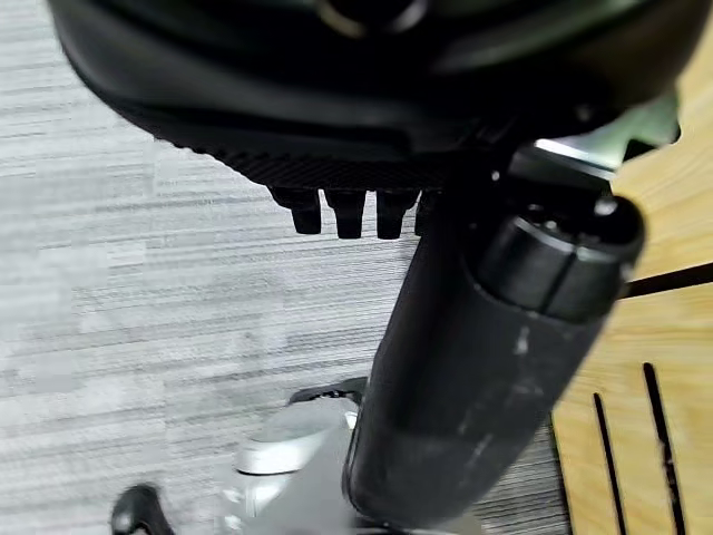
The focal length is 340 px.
Query: quick q: point (13, 190) under 40 centimetres from the cam?
1: No
2: Yes
Result: 1: No
Query: Give the 3D distance separating point (32, 515) and point (13, 190).
1: 84.7 centimetres
2: 54.5 centimetres
3: 131.6 centimetres
4: 35.1 centimetres
Result: 2: 54.5 centimetres
Query: For this image, determine the depth of point (622, 332).
1: 19.7 centimetres
2: 37.4 centimetres
3: 10.4 centimetres
Result: 2: 37.4 centimetres
